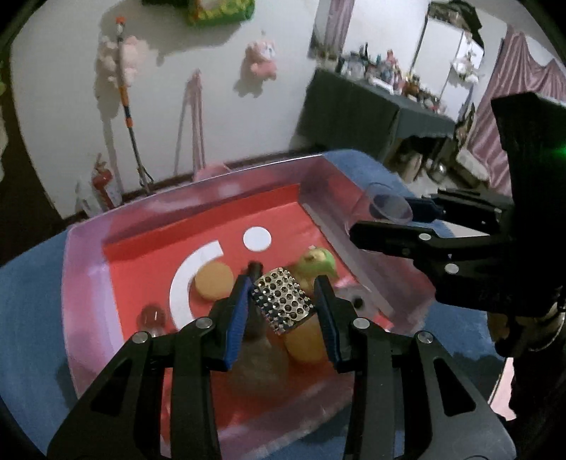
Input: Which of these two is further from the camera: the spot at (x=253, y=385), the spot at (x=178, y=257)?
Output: spot at (x=178, y=257)
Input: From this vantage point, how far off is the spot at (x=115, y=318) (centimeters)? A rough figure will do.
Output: 16
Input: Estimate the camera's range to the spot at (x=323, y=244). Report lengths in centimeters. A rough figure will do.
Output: 26
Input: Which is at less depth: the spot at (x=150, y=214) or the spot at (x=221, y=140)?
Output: spot at (x=150, y=214)
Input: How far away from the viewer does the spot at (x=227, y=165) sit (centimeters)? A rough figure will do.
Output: 144
